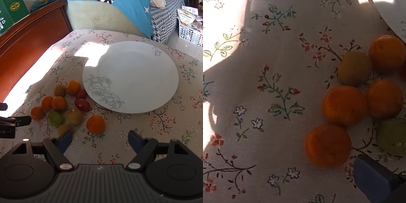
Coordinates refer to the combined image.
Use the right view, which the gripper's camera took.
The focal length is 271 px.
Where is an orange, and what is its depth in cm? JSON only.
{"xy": [327, 146], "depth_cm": 17.4}
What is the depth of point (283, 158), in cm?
19.5
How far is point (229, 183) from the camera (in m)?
0.188
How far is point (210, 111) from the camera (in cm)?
21.7
